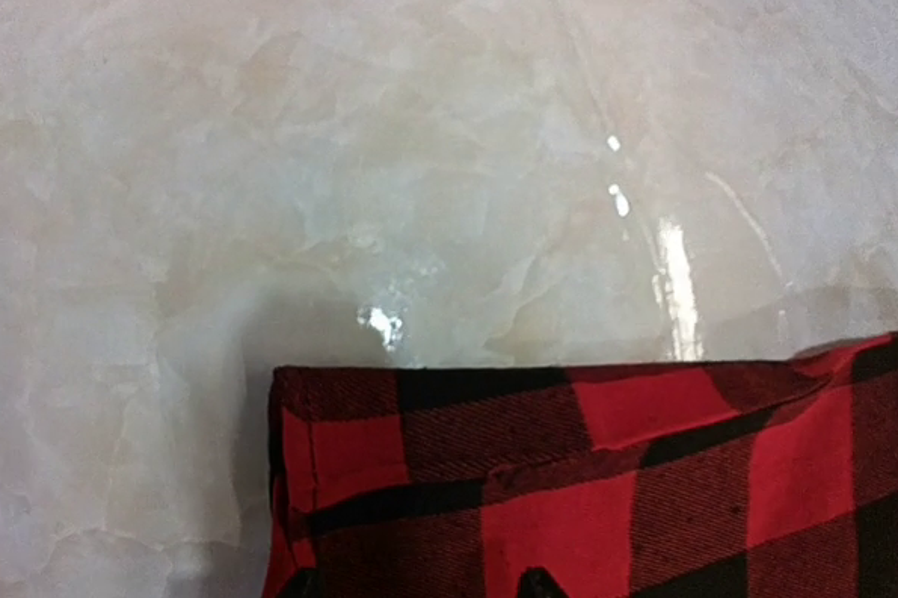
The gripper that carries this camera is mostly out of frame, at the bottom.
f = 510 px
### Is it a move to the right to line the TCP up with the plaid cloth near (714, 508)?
yes

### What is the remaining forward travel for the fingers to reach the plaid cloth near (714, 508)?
approx. 2.7 cm

